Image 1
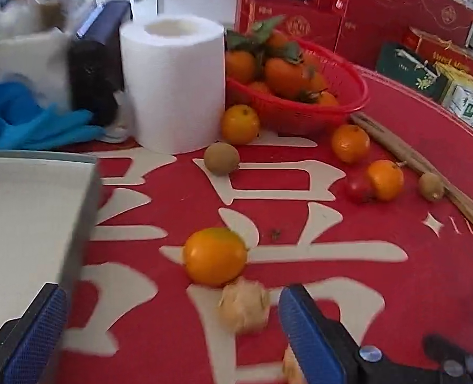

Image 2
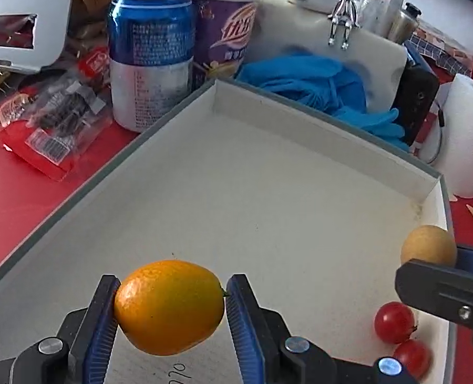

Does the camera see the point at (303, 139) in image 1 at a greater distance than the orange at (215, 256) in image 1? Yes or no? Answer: yes
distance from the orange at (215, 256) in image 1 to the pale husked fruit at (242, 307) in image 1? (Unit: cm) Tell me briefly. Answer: Looks like 3.3 cm.
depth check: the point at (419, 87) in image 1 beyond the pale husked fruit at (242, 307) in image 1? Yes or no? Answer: yes
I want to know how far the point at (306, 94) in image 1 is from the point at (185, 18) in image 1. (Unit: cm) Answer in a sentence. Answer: That's roughly 13.6 cm.
